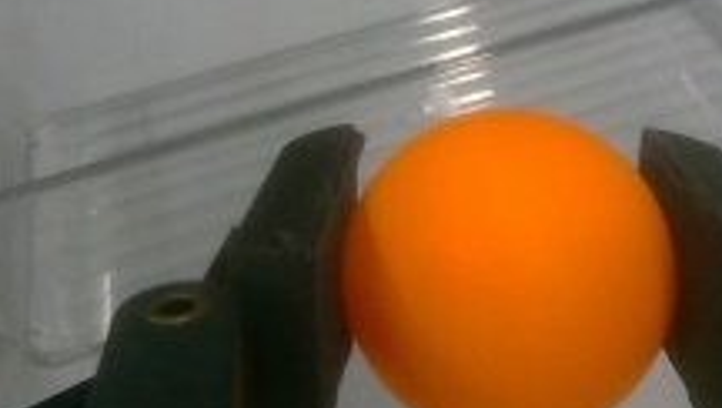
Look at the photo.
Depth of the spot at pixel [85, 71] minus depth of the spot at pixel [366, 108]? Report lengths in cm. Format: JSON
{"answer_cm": 8.7}
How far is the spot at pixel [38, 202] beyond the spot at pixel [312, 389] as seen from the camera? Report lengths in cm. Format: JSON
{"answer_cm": 7.9}
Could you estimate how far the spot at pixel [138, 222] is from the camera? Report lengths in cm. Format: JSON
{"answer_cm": 17.5}
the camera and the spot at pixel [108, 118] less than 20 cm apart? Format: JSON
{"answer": false}
